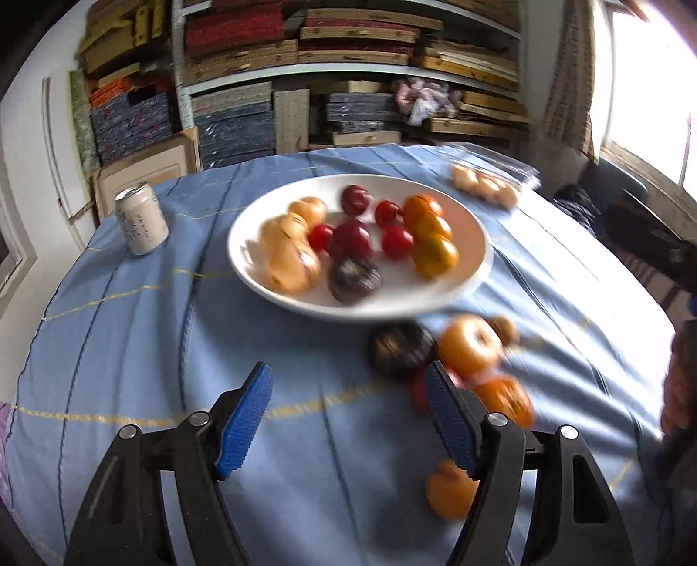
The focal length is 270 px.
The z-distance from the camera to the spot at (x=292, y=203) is 273 mm.
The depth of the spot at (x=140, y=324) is 200 mm.
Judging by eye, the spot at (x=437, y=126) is 1082 mm from the camera.
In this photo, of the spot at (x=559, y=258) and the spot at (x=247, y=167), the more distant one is the spot at (x=247, y=167).
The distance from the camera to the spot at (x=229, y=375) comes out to 171 mm.
